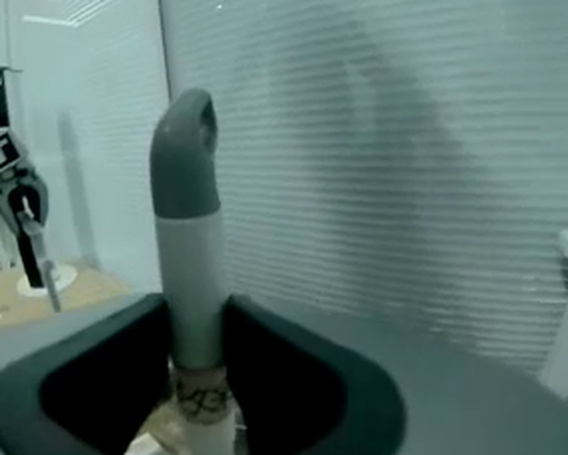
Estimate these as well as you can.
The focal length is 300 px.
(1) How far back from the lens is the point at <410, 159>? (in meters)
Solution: 0.533
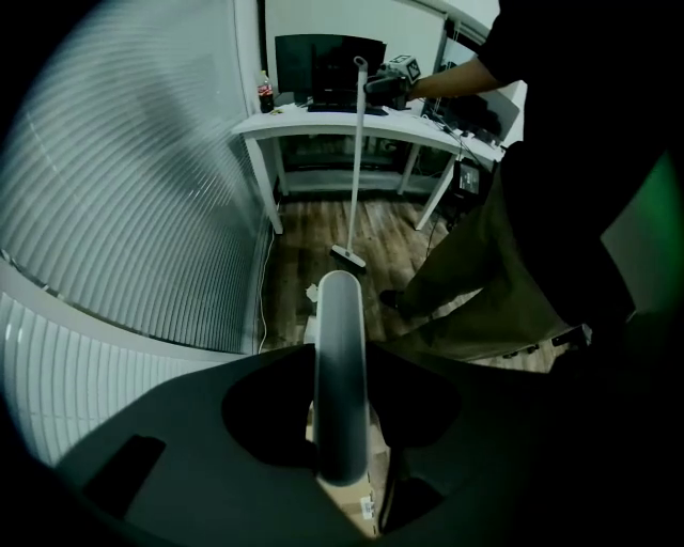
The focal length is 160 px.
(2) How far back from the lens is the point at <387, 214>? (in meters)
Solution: 1.320
